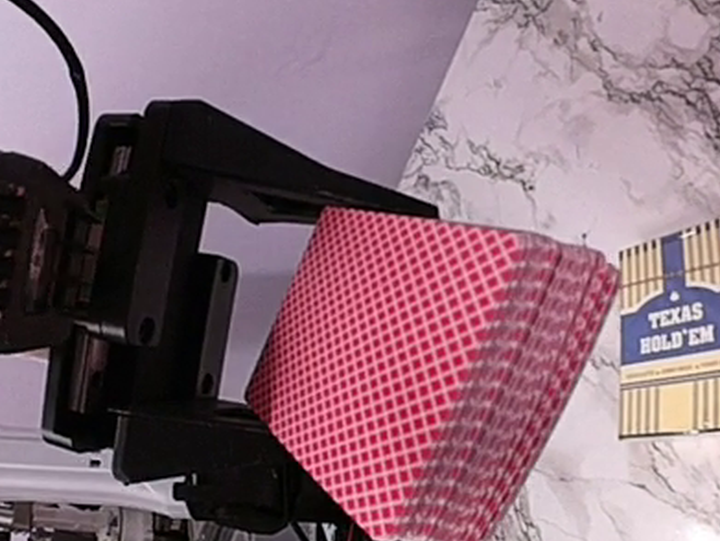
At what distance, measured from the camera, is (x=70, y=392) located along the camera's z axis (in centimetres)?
16.9

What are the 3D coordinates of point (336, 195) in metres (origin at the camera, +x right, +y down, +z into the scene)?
(-0.007, -0.021, 0.178)

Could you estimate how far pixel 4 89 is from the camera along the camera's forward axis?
1.591ft

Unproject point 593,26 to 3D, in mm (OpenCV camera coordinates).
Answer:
(147, -157, 367)

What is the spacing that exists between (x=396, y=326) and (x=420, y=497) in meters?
0.036

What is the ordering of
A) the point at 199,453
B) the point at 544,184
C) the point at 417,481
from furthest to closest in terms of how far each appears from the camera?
the point at 544,184 → the point at 199,453 → the point at 417,481

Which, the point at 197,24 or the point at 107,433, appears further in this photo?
the point at 197,24

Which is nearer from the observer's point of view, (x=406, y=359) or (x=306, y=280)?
(x=406, y=359)

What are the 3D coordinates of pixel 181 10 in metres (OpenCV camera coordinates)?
(-0.150, -0.221, 0.493)

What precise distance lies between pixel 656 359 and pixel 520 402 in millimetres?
175

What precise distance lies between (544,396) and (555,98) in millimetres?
323

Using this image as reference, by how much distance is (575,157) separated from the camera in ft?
1.181

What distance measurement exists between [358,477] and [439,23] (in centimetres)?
51.1

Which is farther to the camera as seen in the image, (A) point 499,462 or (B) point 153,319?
(B) point 153,319

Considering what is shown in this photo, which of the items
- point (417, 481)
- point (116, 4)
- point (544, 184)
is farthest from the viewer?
point (116, 4)

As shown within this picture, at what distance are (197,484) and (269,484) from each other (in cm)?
5.0

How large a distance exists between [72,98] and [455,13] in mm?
350

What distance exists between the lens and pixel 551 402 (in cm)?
11.0

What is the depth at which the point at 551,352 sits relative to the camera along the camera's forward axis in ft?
0.357

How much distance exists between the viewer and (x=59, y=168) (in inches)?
20.90

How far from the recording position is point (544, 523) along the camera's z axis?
0.312 meters

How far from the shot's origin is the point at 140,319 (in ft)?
0.558

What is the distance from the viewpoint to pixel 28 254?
0.351ft
